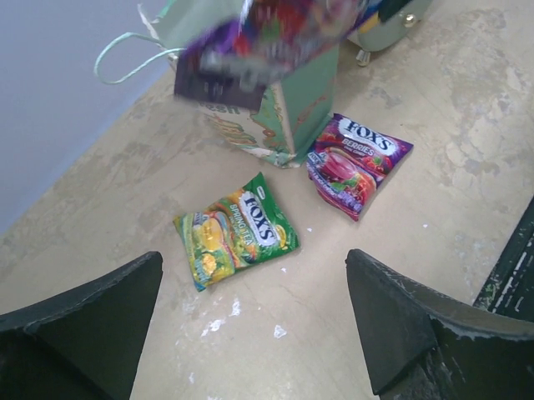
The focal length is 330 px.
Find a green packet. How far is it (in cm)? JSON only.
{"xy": [244, 231], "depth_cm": 47.8}
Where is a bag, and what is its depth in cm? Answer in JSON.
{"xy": [279, 133], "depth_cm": 45.5}
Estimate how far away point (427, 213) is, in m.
0.47
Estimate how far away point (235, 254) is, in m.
0.47
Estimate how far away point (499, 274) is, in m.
0.42
